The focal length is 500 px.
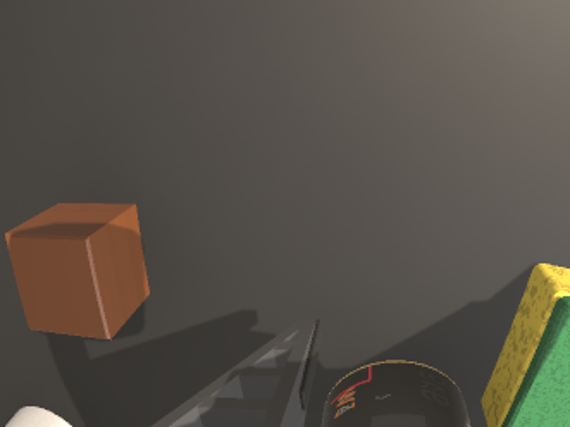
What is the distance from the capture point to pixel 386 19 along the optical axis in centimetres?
13.5

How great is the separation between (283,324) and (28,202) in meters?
0.106

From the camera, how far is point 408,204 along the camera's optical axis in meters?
0.150

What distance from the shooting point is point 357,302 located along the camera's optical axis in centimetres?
16.3

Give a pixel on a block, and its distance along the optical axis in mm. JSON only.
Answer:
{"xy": [80, 267], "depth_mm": 139}

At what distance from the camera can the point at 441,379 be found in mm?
157

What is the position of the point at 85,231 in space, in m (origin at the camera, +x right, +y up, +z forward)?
(-0.059, -0.005, 0.141)

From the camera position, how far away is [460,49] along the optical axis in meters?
0.133

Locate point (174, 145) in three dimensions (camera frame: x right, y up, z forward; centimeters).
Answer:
(-3.6, 2.1, 15.8)

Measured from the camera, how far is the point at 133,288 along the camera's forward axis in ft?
0.536

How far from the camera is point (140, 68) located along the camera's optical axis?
5.99 inches

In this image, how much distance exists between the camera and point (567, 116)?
0.132 meters

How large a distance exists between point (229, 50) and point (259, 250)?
64 mm

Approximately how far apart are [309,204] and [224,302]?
47 mm
